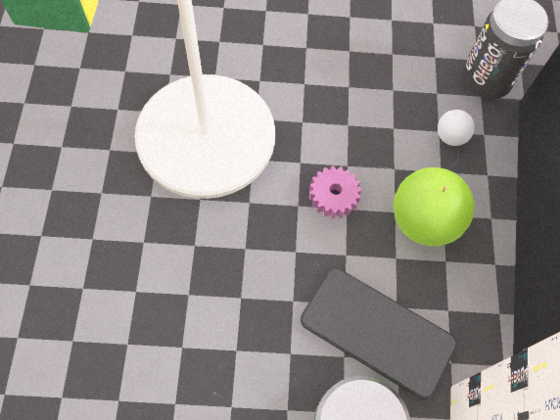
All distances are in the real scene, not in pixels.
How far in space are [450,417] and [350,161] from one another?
0.928 feet

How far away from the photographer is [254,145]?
2.215 ft

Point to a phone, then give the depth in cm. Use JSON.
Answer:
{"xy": [379, 333], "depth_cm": 60.2}

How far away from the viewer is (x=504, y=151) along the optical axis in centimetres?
69.7

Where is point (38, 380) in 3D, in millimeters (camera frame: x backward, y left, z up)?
(-585, 224, -158)

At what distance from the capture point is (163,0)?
76.9 cm

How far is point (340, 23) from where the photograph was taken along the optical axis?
0.763 meters

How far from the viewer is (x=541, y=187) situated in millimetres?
605

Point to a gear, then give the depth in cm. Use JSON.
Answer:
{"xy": [331, 200], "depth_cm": 64.9}

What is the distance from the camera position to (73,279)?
625 mm

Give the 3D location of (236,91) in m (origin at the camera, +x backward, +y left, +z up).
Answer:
(-0.702, 0.049, 0.134)

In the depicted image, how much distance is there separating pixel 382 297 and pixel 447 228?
0.309 ft

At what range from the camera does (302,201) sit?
0.666m

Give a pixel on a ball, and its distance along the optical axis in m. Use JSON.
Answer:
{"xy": [455, 127], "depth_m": 0.665}

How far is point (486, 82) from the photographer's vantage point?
694 millimetres
